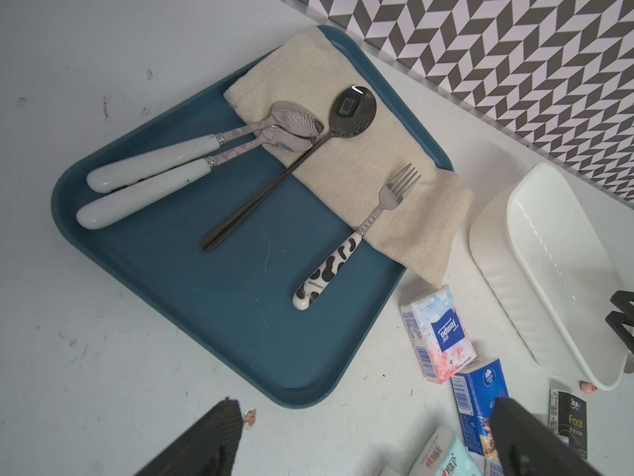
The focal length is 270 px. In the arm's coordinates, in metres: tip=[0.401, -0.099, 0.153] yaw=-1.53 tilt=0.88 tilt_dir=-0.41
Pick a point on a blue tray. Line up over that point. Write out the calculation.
Blue tray: pixel (223, 293)
Going straight down, the gripper lands at: (270, 368)
Offset right in the image ≈ -0.039 m
Offset up in the image ≈ 0.052 m
Image right, in the arm's axes = (cos(yaw), sin(yaw)) = (cos(-1.53), sin(-1.53)) = (0.041, -0.999)
Image up, in the arm's axes = (-sin(yaw), cos(yaw)) = (0.999, 0.041)
Move = offset right · image right + offset up · image up = -0.039 · (0.041, -0.999) + 0.052 · (0.999, 0.041) = (0.050, 0.041) m
Goal = tip + move = (0.401, -0.099) + (0.050, 0.041) = (0.451, -0.058) m
Distance to move = √(0.050² + 0.041²) = 0.065 m
Lined up before moving (within 0.02 m)? 0.065 ≥ 0.02, so no
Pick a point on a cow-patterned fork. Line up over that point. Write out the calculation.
Cow-patterned fork: pixel (395, 190)
Going straight down, the gripper lands at: (270, 368)
Offset right in the image ≈ 0.116 m
Offset up in the image ≈ 0.162 m
Image right, in the arm's axes = (cos(yaw), sin(yaw)) = (cos(-1.53), sin(-1.53)) = (0.041, -0.999)
Image up, in the arm's axes = (-sin(yaw), cos(yaw)) = (0.999, 0.041)
Move = offset right · image right + offset up · image up = 0.116 · (0.041, -0.999) + 0.162 · (0.999, 0.041) = (0.167, -0.109) m
Goal = tip + move = (0.401, -0.099) + (0.167, -0.109) = (0.568, -0.208) m
Distance to move = √(0.167² + (-0.109)²) = 0.199 m
Lined up before moving (within 0.02 m)? 0.199 ≥ 0.02, so no
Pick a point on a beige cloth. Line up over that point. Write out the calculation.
Beige cloth: pixel (305, 73)
Going straight down, the gripper lands at: (270, 368)
Offset right in the image ≈ 0.012 m
Offset up in the image ≈ 0.269 m
Image right, in the arm's axes = (cos(yaw), sin(yaw)) = (cos(-1.53), sin(-1.53)) = (0.041, -0.999)
Image up, in the arm's axes = (-sin(yaw), cos(yaw)) = (0.999, 0.041)
Move = offset right · image right + offset up · image up = 0.012 · (0.041, -0.999) + 0.269 · (0.999, 0.041) = (0.269, -0.001) m
Goal = tip + move = (0.401, -0.099) + (0.269, -0.001) = (0.670, -0.100) m
Distance to move = √(0.269² + (-0.001)²) = 0.269 m
Lined up before moving (within 0.02 m)? 0.269 ≥ 0.02, so no
